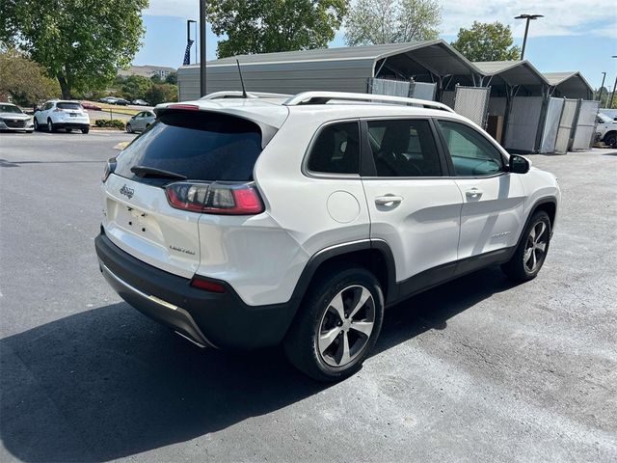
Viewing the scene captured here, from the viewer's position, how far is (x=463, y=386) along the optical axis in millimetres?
3297

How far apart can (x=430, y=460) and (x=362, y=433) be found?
0.39 m

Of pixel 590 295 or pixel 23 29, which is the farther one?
pixel 23 29

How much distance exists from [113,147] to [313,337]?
17451 mm

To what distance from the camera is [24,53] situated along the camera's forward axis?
99.3 ft

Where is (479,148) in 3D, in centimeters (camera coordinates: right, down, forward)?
(151, -74, 440)

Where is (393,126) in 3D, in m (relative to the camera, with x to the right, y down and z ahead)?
(0.61, -0.75, 3.56)

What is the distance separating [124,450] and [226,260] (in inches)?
43.4

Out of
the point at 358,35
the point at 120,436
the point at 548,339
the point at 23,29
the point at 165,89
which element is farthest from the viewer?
the point at 165,89

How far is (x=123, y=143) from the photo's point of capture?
65.5 feet

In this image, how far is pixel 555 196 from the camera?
523 cm

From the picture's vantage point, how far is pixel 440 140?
3869 mm

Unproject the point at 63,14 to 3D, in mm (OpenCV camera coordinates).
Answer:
(-13821, -12192, 28109)

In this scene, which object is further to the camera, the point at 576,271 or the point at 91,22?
the point at 91,22

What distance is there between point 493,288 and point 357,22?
42535mm

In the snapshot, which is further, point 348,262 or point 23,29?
point 23,29

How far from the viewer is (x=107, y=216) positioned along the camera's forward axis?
3.46 metres

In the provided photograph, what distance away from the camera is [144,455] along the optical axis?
8.35ft

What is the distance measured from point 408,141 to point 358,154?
2.12ft

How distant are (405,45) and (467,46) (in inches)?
1465

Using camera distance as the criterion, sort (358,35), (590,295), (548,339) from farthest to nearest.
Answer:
1. (358,35)
2. (590,295)
3. (548,339)

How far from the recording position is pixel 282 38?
3394 centimetres

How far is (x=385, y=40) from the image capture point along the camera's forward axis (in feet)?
143
